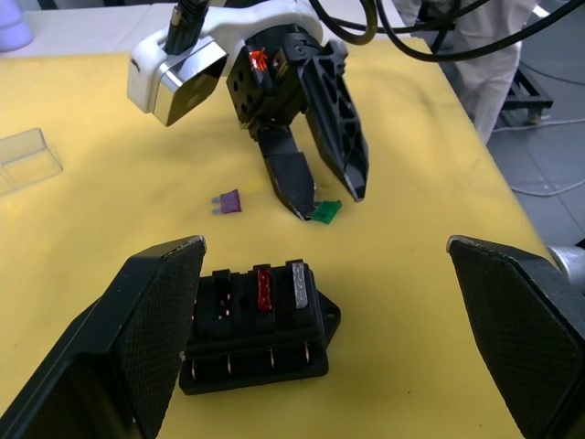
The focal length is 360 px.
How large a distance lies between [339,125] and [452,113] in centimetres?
14.2

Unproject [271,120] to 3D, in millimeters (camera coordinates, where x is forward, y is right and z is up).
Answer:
(243, -14, 66)

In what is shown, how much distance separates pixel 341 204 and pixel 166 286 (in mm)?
157

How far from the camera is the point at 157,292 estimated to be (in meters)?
0.070

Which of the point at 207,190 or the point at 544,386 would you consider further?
the point at 207,190

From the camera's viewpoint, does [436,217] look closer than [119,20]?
Yes

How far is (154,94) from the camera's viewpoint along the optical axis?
186 mm

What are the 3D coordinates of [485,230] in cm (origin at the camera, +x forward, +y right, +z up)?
(20.0, 10.7, -0.7)

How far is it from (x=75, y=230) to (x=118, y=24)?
1.492 feet

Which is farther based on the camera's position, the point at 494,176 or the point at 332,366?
the point at 494,176

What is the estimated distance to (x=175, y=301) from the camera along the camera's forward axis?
0.080 metres

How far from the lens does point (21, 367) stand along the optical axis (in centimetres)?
17.4

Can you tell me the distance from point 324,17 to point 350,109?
61 mm

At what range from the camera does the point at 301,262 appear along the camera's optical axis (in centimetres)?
15.5

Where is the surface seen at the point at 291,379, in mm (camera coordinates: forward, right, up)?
(149, -1, -66)

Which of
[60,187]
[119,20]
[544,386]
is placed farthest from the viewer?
[119,20]

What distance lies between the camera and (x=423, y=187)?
224 millimetres

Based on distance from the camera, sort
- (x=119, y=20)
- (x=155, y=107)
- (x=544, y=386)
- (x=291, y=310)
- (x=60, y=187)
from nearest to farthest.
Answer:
(x=544, y=386) → (x=291, y=310) → (x=155, y=107) → (x=60, y=187) → (x=119, y=20)

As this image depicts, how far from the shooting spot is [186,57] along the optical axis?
17.9 centimetres

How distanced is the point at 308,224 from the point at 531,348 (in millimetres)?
152

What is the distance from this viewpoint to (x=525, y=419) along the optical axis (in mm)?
70

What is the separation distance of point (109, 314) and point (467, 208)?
0.663 ft

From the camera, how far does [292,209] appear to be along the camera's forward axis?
22.0 centimetres
